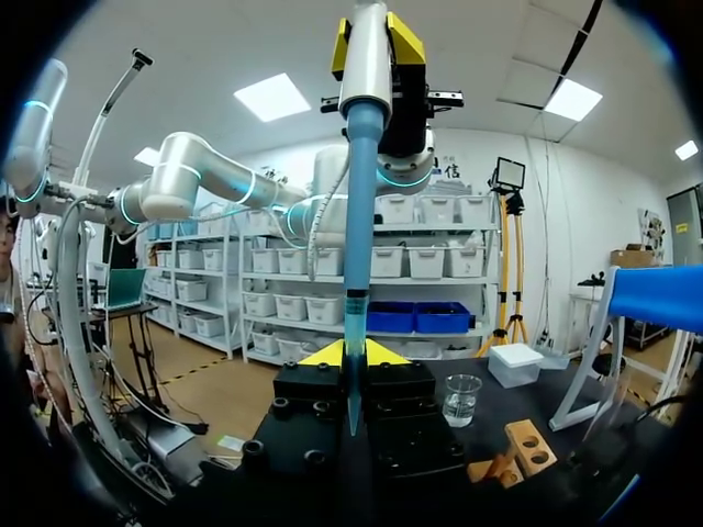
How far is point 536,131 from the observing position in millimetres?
1816

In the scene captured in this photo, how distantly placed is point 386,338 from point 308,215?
1905mm

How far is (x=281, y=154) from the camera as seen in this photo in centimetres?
273.2

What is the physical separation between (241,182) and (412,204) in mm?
1474

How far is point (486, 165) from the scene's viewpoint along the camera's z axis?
6.938ft

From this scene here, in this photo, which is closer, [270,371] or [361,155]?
[361,155]

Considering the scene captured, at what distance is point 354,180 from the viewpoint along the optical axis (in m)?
0.086

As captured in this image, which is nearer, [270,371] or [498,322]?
[498,322]

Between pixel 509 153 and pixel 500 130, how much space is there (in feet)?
0.992

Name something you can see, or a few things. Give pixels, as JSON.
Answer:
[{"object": "beaker", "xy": [461, 399]}, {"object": "rack", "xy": [519, 450]}]

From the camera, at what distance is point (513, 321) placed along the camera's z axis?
156.4cm

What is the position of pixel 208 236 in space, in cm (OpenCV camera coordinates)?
(-172.0, -23.0, 229.6)

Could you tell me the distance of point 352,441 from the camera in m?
0.277

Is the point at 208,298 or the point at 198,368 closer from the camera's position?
the point at 198,368

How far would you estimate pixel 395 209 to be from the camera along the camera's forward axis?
1.791m

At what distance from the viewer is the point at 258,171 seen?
2.804 metres

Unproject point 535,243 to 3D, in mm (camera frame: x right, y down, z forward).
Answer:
(1912, -140, 1924)

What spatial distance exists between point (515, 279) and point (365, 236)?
2461 millimetres
